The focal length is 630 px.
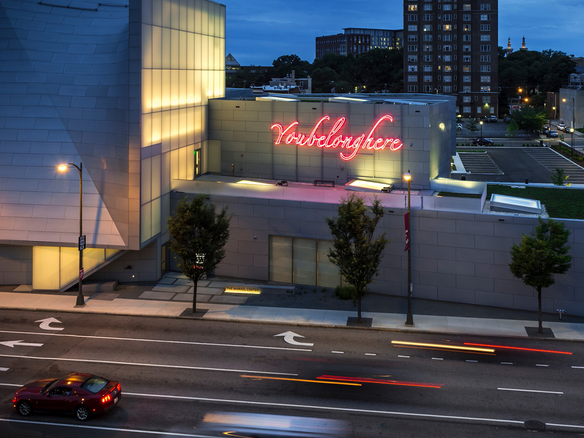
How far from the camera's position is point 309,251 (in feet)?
128

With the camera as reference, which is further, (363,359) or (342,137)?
(342,137)

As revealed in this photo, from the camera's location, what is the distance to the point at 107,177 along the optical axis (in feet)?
128

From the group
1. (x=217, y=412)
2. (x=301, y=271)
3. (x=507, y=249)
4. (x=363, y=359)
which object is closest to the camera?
(x=217, y=412)

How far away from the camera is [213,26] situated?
49.5 meters

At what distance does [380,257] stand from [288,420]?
15.3 m

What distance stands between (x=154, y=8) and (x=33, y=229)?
50.4 ft

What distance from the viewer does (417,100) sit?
6022cm

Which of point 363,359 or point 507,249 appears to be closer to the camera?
point 363,359

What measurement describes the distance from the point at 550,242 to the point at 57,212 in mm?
28264

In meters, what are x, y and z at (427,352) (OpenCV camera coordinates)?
(6.23, 6.11, 28.31)

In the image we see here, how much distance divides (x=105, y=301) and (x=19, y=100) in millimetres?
14316

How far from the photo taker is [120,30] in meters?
42.4

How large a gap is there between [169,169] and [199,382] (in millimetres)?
20302

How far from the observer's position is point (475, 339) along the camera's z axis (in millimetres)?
29785

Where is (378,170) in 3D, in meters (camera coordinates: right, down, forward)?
(6.22, -3.50, 44.74)

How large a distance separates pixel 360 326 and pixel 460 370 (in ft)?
22.5

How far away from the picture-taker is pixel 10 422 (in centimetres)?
2277

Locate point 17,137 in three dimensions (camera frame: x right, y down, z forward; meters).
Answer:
(-17.01, -5.08, 40.33)

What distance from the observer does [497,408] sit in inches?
880

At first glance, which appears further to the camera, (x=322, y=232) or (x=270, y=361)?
(x=322, y=232)

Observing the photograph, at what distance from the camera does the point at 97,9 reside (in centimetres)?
4580

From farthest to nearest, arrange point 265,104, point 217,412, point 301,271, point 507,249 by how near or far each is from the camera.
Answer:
point 265,104
point 301,271
point 507,249
point 217,412
